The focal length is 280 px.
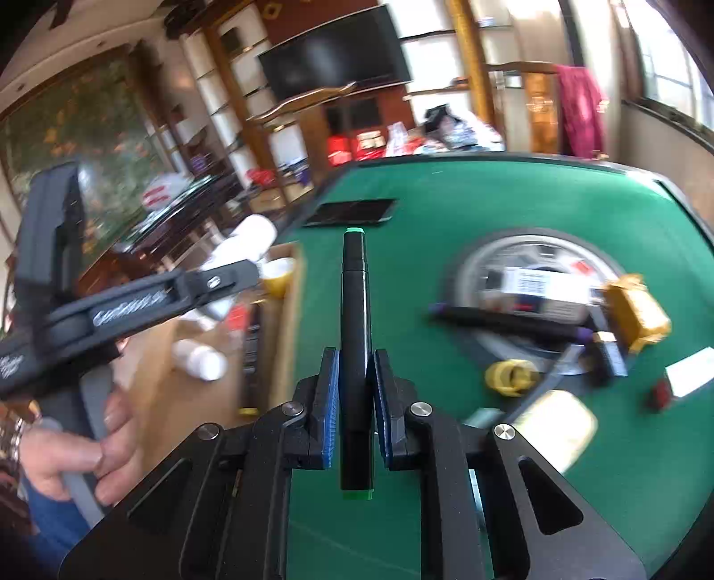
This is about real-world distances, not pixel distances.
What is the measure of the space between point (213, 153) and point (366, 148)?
1.923 m

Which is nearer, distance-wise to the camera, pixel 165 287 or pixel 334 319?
pixel 165 287

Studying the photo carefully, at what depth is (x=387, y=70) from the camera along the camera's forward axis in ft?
4.978

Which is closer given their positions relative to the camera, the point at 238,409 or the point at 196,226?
the point at 238,409

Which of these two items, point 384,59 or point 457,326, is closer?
point 457,326

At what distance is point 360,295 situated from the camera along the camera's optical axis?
0.136 meters

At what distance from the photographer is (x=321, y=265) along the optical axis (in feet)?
1.236

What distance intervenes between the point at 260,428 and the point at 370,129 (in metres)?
2.413

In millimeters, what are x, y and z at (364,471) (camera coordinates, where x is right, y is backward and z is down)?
(5, -88, 68)

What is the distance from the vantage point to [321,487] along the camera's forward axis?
0.167m

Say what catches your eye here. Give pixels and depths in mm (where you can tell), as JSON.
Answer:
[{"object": "yellow ring", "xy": [511, 377]}, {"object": "black phone", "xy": [350, 212], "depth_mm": 454}, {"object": "green table", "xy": [491, 200], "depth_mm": 376}, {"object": "yellow packet", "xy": [633, 312]}, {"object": "white box", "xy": [535, 285], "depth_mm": 194}]

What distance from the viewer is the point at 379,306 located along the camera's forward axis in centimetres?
28.9

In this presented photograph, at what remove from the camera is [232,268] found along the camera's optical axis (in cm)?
16.2

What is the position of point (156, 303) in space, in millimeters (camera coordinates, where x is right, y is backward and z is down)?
(-82, -95, 5)

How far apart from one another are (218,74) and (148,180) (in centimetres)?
136.5

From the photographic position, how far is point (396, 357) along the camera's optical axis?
237 millimetres

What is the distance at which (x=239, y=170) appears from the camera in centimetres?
263.9

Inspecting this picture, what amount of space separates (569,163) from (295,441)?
0.664 m
